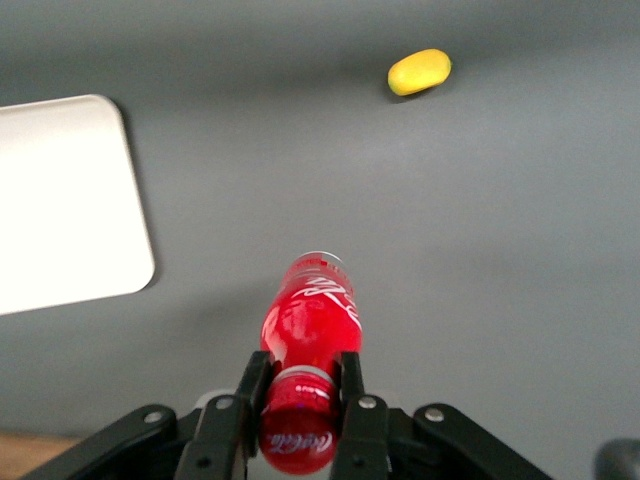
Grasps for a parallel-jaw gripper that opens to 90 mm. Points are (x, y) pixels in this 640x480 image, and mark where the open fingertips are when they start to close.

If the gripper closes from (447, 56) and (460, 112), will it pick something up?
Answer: No

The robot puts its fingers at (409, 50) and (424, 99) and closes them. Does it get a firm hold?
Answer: Yes

